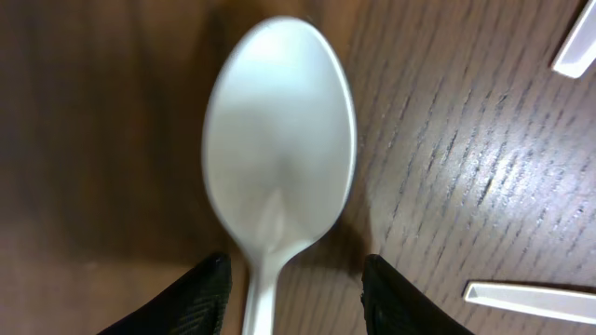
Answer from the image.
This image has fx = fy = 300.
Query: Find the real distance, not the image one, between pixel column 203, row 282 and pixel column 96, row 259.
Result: ~5.0 centimeters
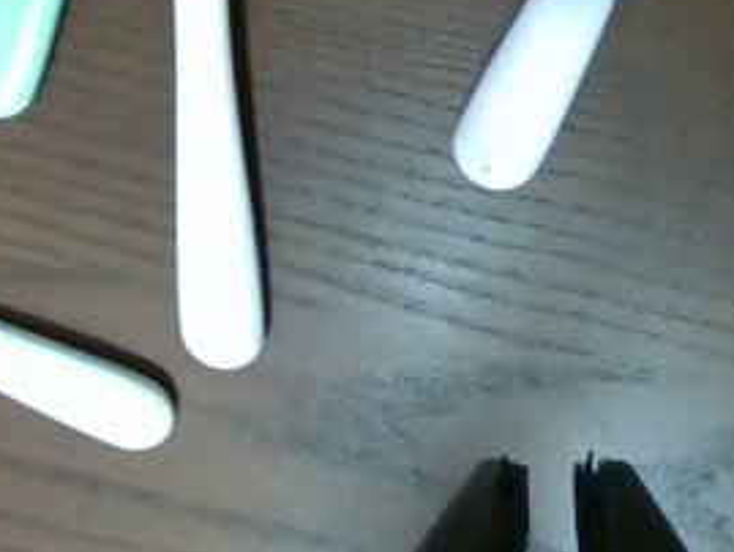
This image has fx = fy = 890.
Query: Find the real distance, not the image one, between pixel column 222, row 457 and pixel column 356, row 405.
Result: ~4.3 centimeters
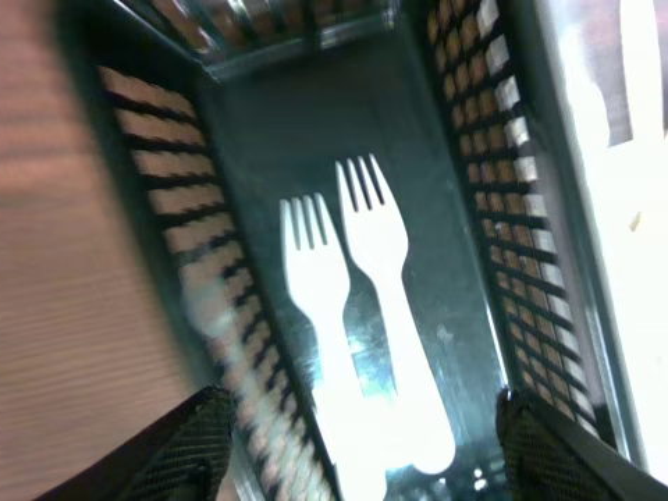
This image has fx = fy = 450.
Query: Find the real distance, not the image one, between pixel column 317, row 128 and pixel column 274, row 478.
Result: ~14.2 centimeters
